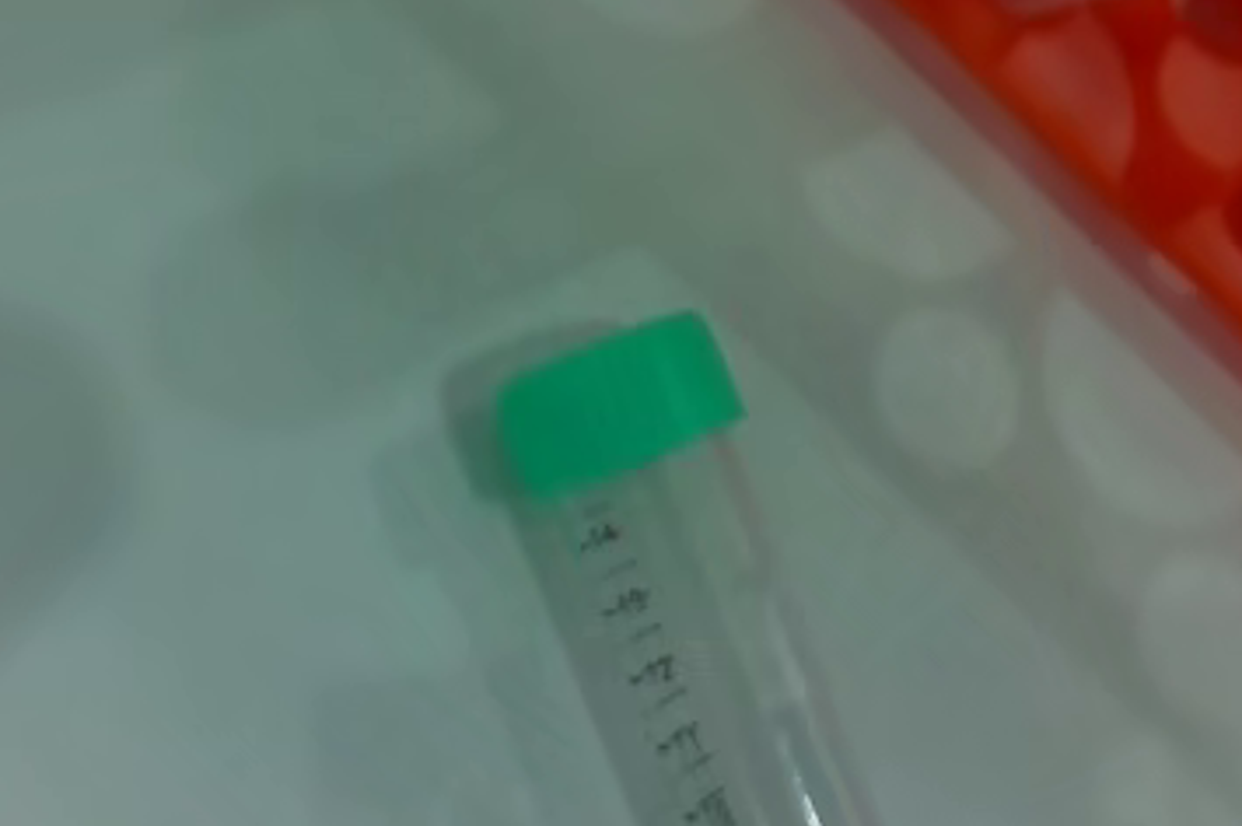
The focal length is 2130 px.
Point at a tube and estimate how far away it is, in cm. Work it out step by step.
Position in the image: (690, 750)
Edges: (602, 739), (811, 668)
Size in the image = sqrt((811 - 602)^2 + (739 - 668)^2) = 221 px
Physical size ≈ 2.2 cm
Depth = focal length * physical size / size in the image = 2130 * 2.2 / 221 = 21.2 cm
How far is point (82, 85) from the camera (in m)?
0.193
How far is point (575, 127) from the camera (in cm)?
20.9
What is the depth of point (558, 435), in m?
0.187
